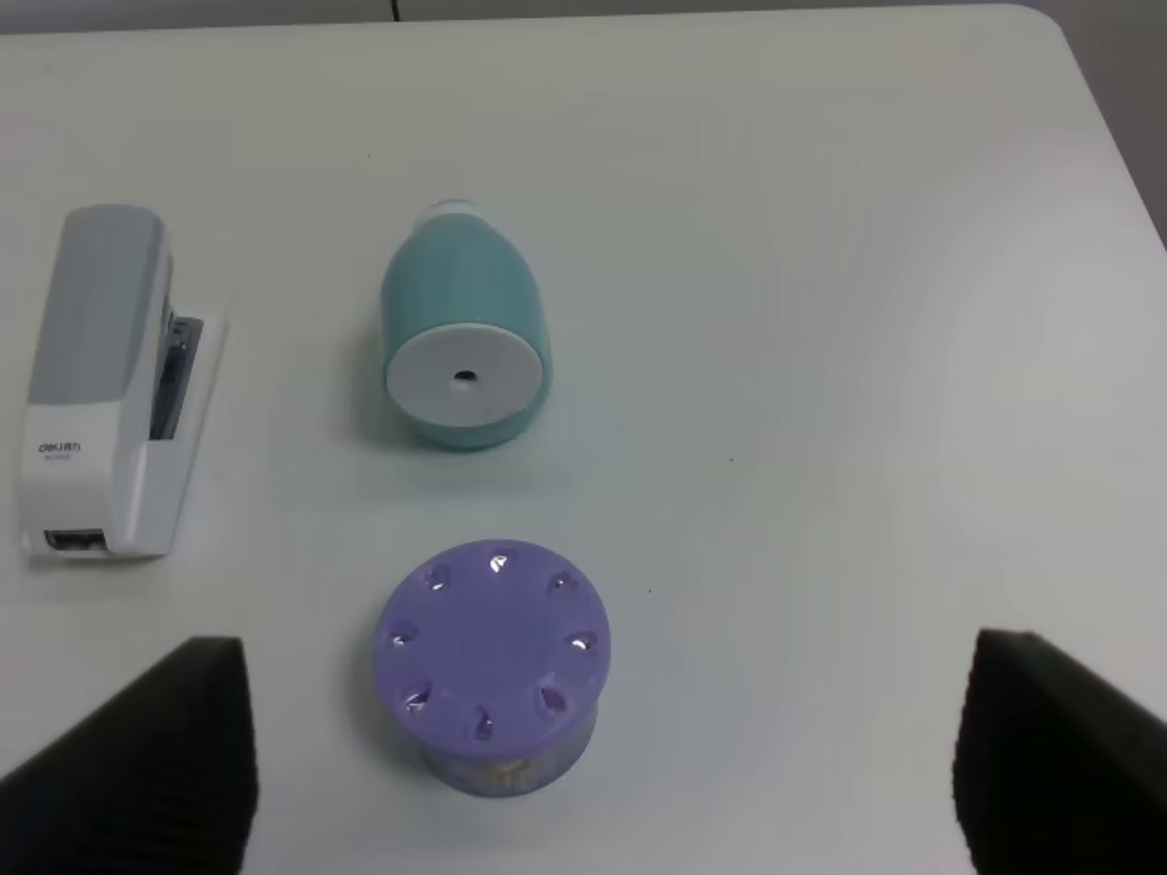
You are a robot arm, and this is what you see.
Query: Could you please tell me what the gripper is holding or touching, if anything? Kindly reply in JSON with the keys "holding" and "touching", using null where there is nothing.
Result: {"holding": null, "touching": null}
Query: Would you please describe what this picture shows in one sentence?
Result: Two dark gripper fingers reach over a pale table with a grey and white stapler, a rounded teal object with a white end that has a small hole in it, and a round container with a purple lid.
Query: How wide is the purple container at <487, 668>, so I know how far to open the claw in m? No need to be exact. Tell me briefly.
Result: Maybe 0.07 metres.
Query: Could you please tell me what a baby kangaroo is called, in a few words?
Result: It's called a joey.
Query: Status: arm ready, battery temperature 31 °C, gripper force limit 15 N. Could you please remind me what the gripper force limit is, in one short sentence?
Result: The gripper force limit is 15 N.
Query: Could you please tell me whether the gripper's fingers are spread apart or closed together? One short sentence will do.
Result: The gripper's fingers are spread wide apart.
